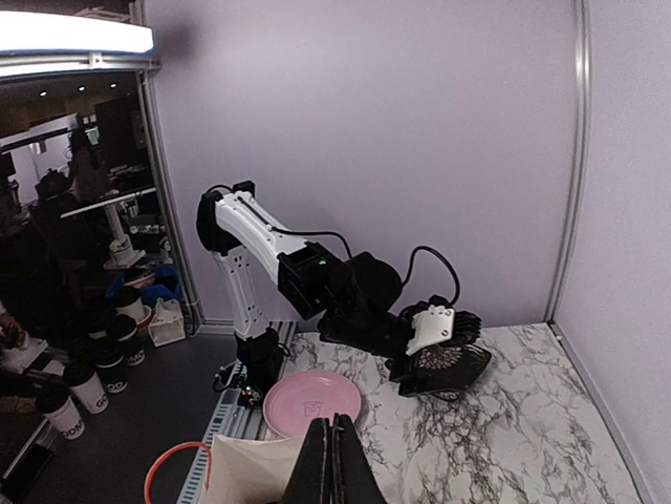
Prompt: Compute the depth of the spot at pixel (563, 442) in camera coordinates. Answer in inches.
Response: 20.7 in

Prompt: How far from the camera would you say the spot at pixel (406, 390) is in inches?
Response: 17.3 in

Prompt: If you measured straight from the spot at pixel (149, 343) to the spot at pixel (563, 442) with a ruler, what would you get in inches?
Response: 41.2 in

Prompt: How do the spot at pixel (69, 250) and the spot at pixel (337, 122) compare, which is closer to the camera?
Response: the spot at pixel (337, 122)

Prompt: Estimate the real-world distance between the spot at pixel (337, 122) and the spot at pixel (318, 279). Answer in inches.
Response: 17.6 in

